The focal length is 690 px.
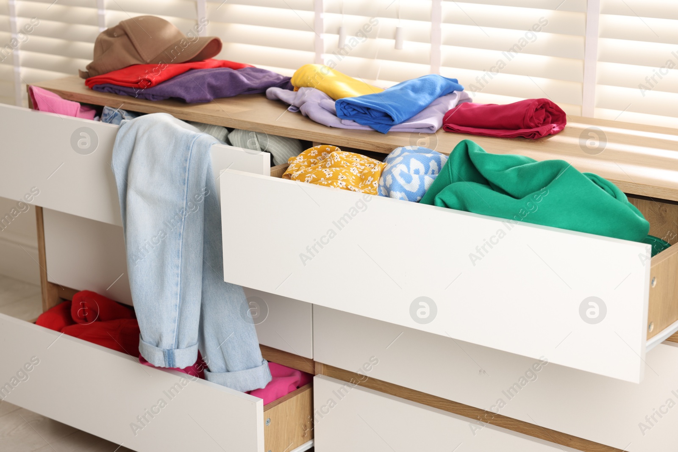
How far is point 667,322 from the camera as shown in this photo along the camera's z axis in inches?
38.0

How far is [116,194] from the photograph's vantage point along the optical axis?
1.42 metres

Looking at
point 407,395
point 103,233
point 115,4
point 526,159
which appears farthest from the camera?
point 115,4

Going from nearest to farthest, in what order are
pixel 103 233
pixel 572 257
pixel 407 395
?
pixel 572 257
pixel 407 395
pixel 103 233

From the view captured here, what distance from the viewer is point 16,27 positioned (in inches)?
101

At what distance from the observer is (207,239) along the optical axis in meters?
1.33

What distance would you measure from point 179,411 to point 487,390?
598mm

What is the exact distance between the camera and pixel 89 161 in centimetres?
144

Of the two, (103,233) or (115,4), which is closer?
(103,233)

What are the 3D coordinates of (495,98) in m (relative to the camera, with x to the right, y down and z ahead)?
(0.38, -0.31, 1.69)

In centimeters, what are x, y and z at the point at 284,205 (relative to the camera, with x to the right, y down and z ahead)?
(-9, -3, 108)

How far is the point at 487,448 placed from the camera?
1238 millimetres

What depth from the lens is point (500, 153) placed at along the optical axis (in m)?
1.17

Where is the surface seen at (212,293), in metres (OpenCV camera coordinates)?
(-0.25, 0.13, 1.35)

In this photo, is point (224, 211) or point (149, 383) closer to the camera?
point (224, 211)

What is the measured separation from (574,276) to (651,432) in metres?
0.41

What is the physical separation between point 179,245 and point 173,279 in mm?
67

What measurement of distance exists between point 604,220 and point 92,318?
126cm

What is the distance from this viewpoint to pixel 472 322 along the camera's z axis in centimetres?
96

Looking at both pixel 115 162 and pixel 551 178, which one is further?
pixel 115 162

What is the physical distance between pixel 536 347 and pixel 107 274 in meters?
1.19

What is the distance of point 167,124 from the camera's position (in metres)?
1.31

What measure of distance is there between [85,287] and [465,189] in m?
1.17
